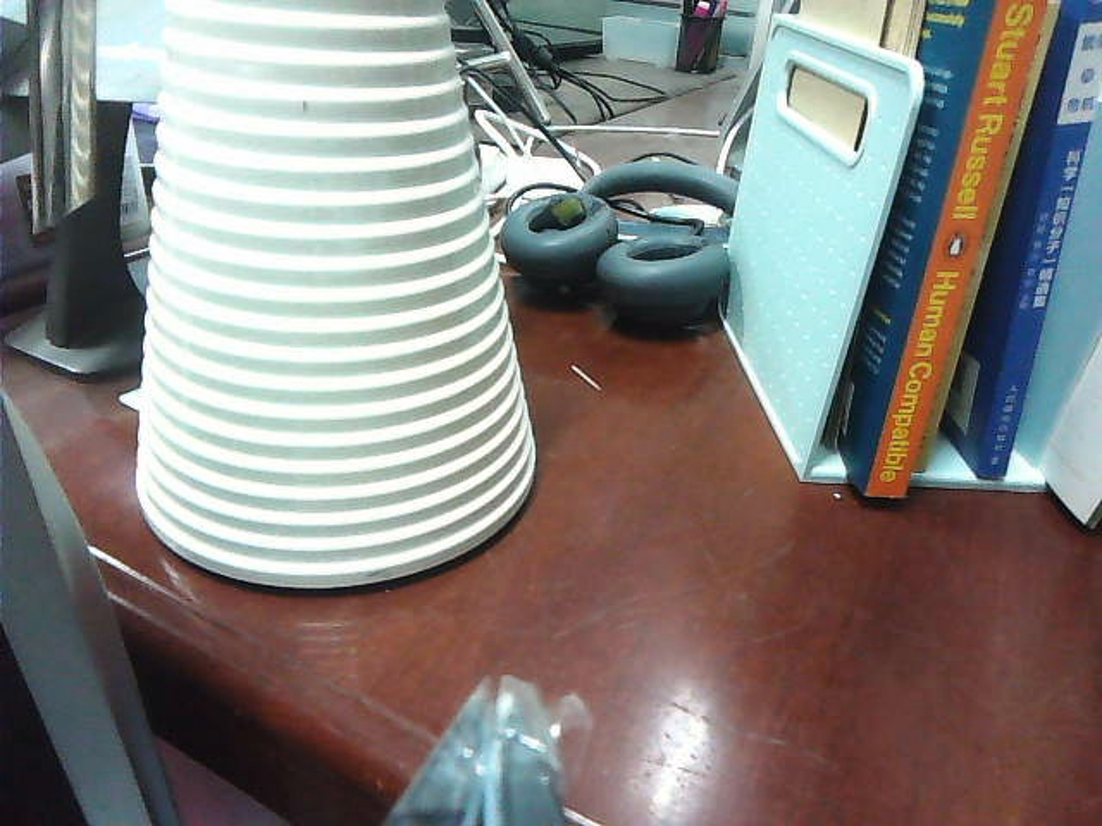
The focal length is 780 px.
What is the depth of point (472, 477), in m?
0.293
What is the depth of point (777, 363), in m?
0.419
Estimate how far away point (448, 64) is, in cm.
25.6
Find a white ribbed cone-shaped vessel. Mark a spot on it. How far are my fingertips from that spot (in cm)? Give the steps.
Where the fingertips would meet: at (489, 716), depth ≈ 11.4 cm
White ribbed cone-shaped vessel: at (329, 310), depth ≈ 24.8 cm
Ahead = object depth - fingertip depth = 24.8 - 11.4 = 13.4 cm
Right of the fingertips ≈ -6.4 cm
Down from the fingertips ≈ -7.8 cm
Distance = sqrt(ahead^2 + right^2 + down^2) = sqrt(13.4^2 + (-6.4)^2 + (-7.8)^2) = 16.8 cm
